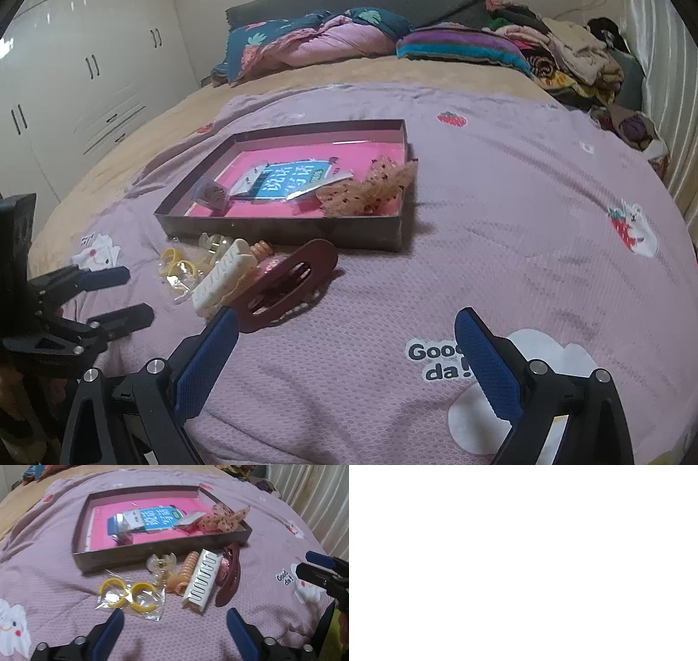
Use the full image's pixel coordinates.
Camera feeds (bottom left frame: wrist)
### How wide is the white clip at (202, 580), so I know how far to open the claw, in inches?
About 1.1 in.

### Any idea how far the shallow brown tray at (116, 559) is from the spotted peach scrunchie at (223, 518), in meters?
About 0.205 m.

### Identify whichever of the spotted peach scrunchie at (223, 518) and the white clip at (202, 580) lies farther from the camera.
Probably the spotted peach scrunchie.

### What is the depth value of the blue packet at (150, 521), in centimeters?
Roughly 27.8 cm from the viewpoint.

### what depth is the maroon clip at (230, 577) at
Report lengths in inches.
Roughly 7.3 in from the viewpoint.

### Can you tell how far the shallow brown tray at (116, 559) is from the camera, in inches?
It's roughly 7.4 in from the lens.

